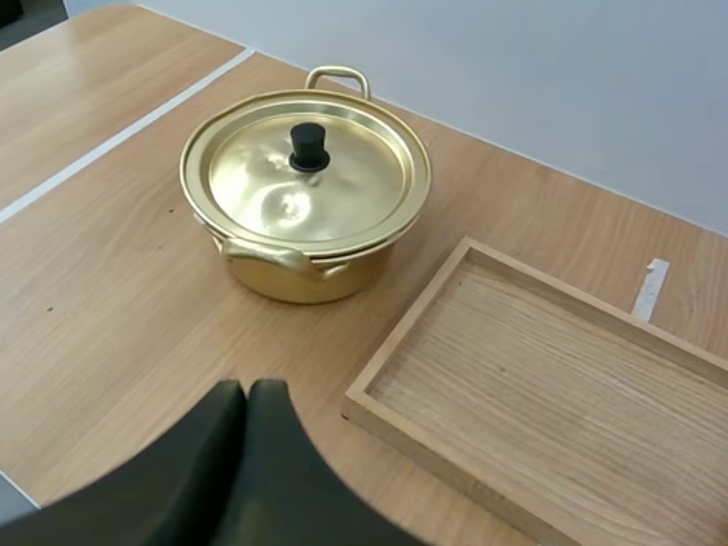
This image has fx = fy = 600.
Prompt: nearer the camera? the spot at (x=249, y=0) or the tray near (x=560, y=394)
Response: the tray near (x=560, y=394)

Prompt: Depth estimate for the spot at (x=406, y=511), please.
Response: approx. 33.4 centimeters

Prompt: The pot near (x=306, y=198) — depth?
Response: approx. 38.2 centimeters

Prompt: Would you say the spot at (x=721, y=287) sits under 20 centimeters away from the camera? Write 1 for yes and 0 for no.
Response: 0

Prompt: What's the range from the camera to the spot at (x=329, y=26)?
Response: approx. 57.3 centimeters

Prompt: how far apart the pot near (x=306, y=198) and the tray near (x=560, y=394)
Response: approx. 20.0 centimeters

